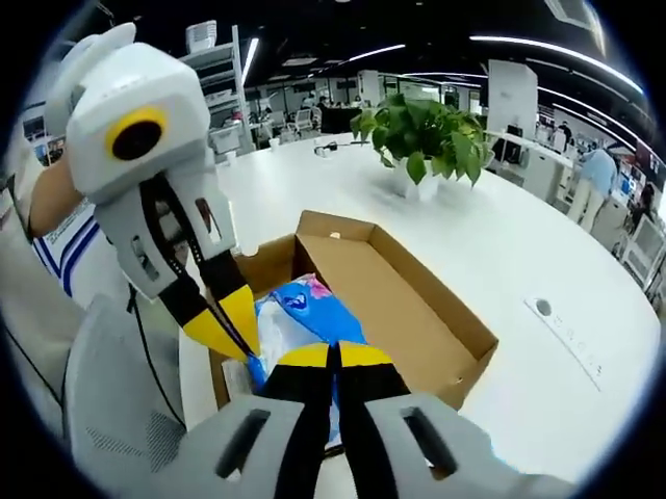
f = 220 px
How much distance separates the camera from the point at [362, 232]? 40.4cm, roughly.
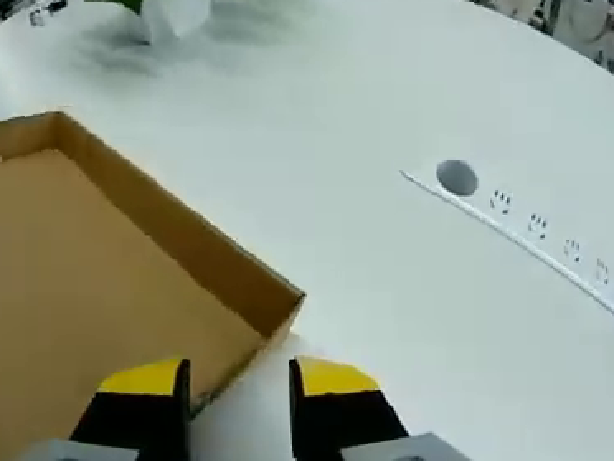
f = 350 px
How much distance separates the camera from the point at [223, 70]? 38.2cm, roughly.
